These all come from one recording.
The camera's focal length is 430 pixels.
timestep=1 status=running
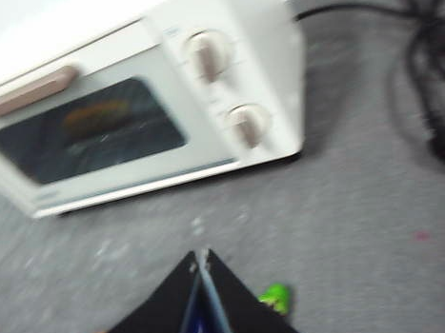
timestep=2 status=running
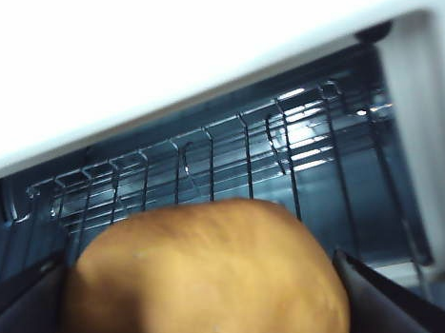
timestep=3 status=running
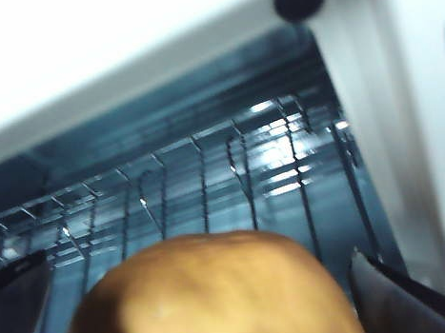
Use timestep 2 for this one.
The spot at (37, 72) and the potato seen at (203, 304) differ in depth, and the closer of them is the potato seen at (203, 304).
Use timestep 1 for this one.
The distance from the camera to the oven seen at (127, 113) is 15.9 inches.
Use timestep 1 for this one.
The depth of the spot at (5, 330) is 18.0 inches.
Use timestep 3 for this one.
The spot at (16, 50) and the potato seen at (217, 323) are 2.7 inches apart.
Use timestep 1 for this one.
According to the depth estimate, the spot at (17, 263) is 21.2 inches from the camera.
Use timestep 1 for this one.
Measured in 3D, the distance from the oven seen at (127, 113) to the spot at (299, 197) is 7.1 inches.
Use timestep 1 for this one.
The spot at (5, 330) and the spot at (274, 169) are 13.5 inches apart.
